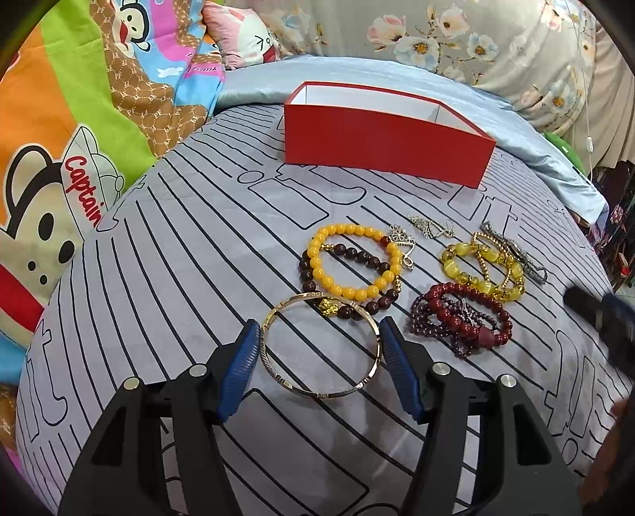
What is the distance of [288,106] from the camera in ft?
0.635

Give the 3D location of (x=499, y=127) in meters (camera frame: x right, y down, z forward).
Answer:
(0.454, -0.325, 0.416)

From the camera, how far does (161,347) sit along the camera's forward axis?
0.114 m

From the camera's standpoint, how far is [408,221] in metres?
0.192

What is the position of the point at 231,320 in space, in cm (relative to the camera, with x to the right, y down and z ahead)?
(-4.9, 3.6, 13.0)

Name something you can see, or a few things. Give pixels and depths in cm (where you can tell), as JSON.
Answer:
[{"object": "open red box", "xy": [387, 149], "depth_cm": 22.0}, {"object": "cartoon monkey blanket", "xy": [59, 139]}, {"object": "orange bead bracelet", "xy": [353, 260]}, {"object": "gold bangle", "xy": [321, 343]}, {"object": "yellow bead bracelet", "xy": [482, 266]}]

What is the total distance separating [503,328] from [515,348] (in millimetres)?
18

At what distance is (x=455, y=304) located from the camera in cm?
12.8

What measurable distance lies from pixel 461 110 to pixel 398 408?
63.6 centimetres

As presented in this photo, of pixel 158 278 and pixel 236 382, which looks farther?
pixel 158 278

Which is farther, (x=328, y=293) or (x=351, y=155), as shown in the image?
(x=351, y=155)

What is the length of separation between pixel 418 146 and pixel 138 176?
1.086ft

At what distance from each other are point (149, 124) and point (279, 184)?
1.047 feet

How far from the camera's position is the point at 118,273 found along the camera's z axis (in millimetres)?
142

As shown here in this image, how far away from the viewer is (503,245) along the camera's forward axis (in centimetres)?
17.6

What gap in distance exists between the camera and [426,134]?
20.1 centimetres

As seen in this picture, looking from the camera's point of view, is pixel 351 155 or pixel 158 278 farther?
pixel 351 155

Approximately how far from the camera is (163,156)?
263 millimetres
